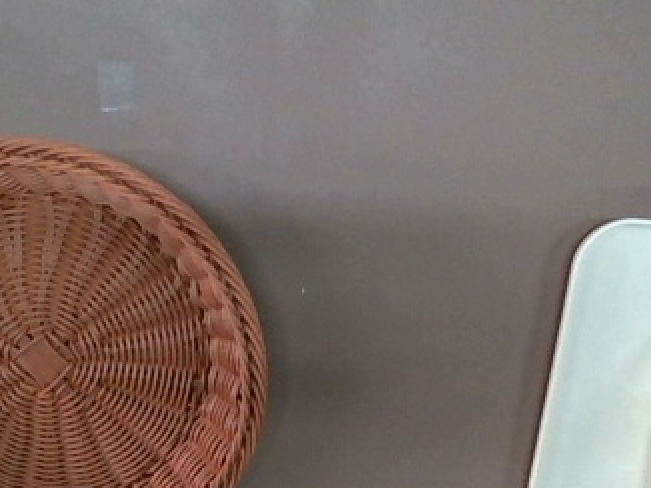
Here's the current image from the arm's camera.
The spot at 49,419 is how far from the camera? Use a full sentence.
In this image, the depth of the spot at 49,419 is roughly 50.8 centimetres.

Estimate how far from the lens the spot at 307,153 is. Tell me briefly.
The spot at 307,153 sits 50.8 centimetres from the camera.

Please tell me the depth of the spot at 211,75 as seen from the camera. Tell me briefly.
The camera depth at the spot at 211,75 is 49.5 centimetres.

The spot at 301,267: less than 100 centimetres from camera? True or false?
True

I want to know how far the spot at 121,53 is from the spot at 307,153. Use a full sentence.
The distance separating the spot at 121,53 and the spot at 307,153 is roughly 13.1 centimetres.

